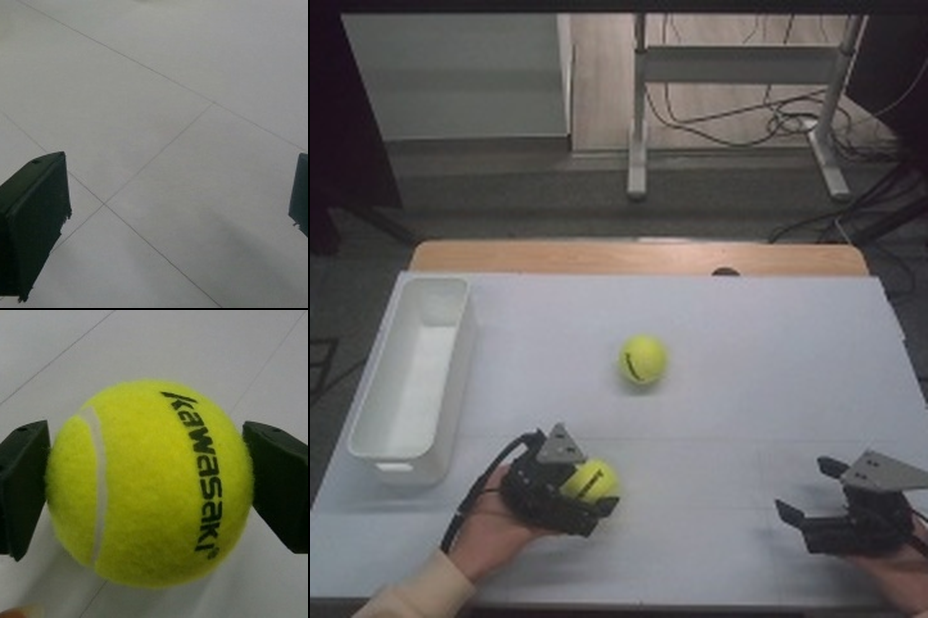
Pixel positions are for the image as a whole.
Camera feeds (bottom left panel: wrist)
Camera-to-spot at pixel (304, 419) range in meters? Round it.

0.16

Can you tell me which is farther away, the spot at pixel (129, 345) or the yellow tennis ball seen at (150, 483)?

spot at pixel (129, 345)

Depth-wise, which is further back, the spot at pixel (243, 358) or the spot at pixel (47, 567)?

spot at pixel (243, 358)

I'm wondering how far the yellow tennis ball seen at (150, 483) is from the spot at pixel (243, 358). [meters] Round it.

0.13

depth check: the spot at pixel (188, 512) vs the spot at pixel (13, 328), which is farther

spot at pixel (13, 328)

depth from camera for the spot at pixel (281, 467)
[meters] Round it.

0.09

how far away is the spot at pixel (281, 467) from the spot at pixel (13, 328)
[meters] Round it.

0.15

